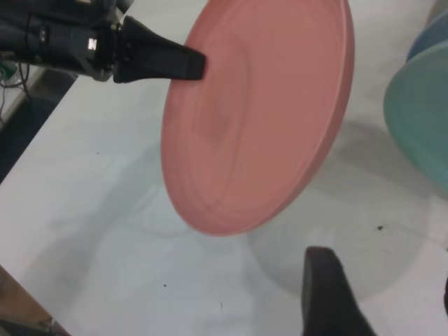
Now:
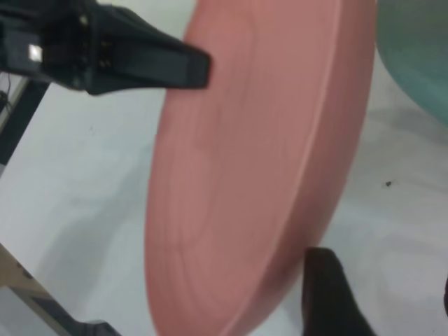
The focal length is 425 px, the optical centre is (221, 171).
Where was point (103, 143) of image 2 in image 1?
[109, 168]
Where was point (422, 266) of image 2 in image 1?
[407, 300]
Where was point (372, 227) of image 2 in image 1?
[365, 264]
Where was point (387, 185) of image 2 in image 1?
[379, 228]
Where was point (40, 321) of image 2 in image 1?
out of view
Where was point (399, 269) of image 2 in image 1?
[387, 302]
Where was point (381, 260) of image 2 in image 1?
[372, 293]
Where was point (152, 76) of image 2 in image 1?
moved
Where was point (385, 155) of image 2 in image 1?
[377, 202]
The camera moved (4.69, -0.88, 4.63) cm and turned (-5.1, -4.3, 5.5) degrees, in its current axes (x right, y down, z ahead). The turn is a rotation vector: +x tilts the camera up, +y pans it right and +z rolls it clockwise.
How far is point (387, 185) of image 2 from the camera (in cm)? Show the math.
Match in image 1: (379, 228)
Lens distortion: small
Corrected for the turn = (379, 228) rotated by (5.1, 4.3, -5.5) degrees = (418, 174)
Disparity in x = 418 − 387 = 31 px
Pixels from centre = 418 − 221 = 197 px
Depth = (focal length × move right − pixels from centre × move ahead) / disparity = (425 × 4.69 − 197 × 4.63) / 31 = (1993.25 − 912.11) / 31 = 1081.14 / 31 = 34.9 cm
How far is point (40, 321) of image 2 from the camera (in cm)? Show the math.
Match in image 1: out of view, so can't triangulate
Depth ≈ 121.3 cm
